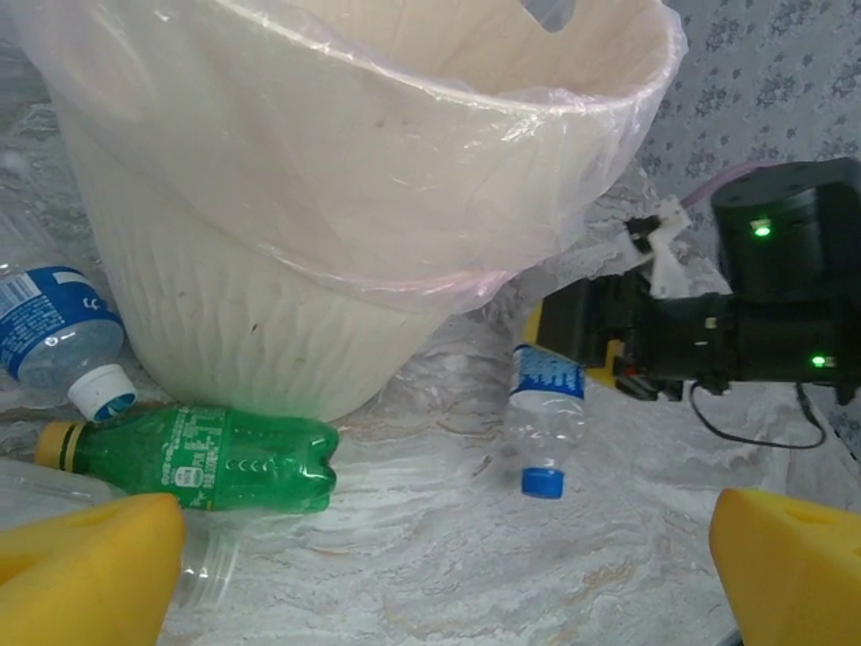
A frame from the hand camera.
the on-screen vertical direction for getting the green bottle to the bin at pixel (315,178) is up
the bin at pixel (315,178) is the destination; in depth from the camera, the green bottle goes closer
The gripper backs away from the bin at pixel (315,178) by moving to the right.
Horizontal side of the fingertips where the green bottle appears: left
